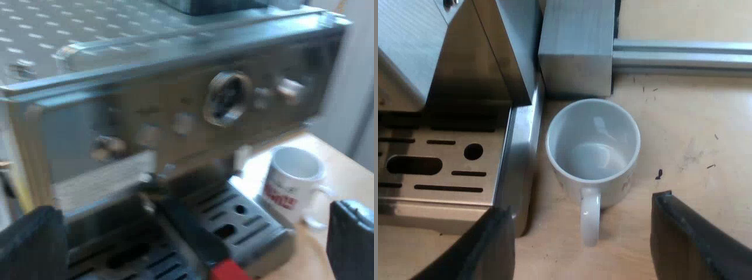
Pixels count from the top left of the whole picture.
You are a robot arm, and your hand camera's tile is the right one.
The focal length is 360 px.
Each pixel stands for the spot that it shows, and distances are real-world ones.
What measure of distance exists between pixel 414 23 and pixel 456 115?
219mm

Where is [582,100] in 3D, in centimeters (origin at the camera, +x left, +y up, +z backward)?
(-1.1, 4.2, -32.9)

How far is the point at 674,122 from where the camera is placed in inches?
16.52

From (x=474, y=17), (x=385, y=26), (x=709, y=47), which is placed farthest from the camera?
(x=709, y=47)

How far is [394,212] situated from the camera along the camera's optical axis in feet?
1.133

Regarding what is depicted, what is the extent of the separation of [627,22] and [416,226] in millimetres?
367

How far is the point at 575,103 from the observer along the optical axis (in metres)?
0.328

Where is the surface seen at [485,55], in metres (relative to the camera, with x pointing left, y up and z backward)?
(0.074, 0.079, -0.313)

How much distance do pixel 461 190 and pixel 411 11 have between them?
0.210 meters

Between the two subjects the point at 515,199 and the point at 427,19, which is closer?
the point at 427,19

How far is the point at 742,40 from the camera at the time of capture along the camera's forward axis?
1.515 ft

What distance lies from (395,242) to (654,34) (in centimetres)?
40.2

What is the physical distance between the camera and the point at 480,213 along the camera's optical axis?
335 mm

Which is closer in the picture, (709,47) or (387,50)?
(387,50)

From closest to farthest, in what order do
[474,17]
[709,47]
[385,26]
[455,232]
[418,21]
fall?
[385,26]
[418,21]
[474,17]
[455,232]
[709,47]

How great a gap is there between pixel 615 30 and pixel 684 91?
124 millimetres

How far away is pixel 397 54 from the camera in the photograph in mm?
156

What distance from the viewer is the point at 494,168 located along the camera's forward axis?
35.2 cm

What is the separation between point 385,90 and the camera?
162 mm

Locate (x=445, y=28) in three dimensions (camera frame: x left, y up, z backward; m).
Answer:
(0.068, 0.065, -0.198)

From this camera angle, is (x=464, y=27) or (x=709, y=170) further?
(x=709, y=170)

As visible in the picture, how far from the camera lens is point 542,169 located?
0.408 meters

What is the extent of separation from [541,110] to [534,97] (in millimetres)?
54
